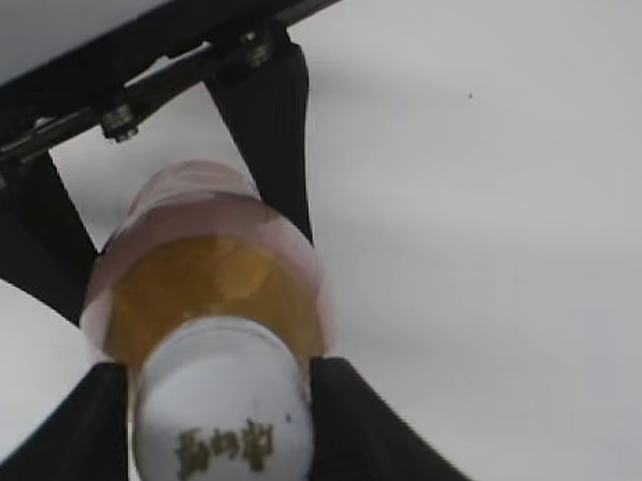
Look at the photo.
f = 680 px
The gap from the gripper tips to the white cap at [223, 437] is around 1.7 centimetres.
